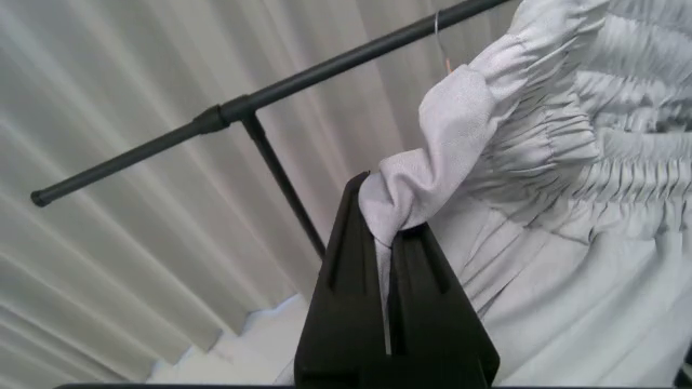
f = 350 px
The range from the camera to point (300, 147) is 48.8 in.
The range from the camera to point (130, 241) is 49.7 in.
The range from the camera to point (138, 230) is 49.8 in.
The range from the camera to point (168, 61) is 39.4 in.
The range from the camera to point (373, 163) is 51.4 in.
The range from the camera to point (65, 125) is 39.5 in.
